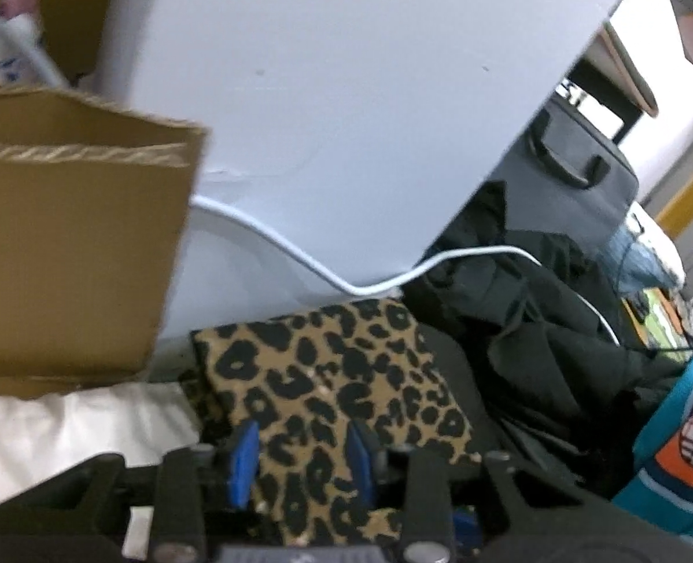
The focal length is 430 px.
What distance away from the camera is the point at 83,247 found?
0.151 meters

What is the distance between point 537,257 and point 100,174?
0.499m

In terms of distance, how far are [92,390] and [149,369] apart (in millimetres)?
46

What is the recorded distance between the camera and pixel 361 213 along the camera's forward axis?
0.267 meters

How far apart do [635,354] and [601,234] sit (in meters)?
0.291

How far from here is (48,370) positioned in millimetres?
224

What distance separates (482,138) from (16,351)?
12.46 inches

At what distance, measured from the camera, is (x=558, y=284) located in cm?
44.8

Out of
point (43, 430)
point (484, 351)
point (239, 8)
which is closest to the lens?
point (239, 8)

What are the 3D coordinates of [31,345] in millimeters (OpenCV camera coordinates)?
(-183, 33, 199)

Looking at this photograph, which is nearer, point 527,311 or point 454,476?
point 454,476

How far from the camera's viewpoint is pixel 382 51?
7.62 inches

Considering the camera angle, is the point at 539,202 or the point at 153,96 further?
the point at 539,202

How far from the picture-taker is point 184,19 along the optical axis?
0.475 ft

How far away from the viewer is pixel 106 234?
14.7 centimetres

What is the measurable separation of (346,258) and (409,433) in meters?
0.120

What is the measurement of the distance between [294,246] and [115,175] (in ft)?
0.431

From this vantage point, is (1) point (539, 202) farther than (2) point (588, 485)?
Yes

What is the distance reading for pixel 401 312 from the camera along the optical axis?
31.6cm

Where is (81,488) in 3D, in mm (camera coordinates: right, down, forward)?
(-54, 42, 68)

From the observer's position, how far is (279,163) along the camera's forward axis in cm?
22.2

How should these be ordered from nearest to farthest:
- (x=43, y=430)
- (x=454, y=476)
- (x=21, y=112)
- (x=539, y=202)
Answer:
(x=454, y=476), (x=21, y=112), (x=43, y=430), (x=539, y=202)

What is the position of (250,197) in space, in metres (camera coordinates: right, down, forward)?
(-0.051, -0.046, 0.225)
